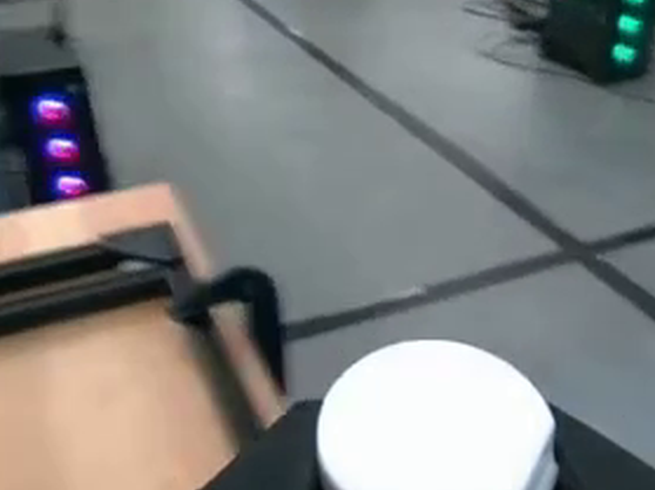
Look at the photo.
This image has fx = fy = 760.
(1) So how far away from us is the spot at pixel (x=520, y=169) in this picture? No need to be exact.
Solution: Looking through the camera, the spot at pixel (x=520, y=169) is about 9 feet away.
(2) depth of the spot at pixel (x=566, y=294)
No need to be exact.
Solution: Relative to the camera, the spot at pixel (x=566, y=294) sits at a depth of 7 feet.
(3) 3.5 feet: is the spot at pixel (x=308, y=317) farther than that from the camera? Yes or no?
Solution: Yes.
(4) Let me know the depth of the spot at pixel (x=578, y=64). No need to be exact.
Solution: Along the camera's viewing axis, the spot at pixel (x=578, y=64) is 11 feet out.
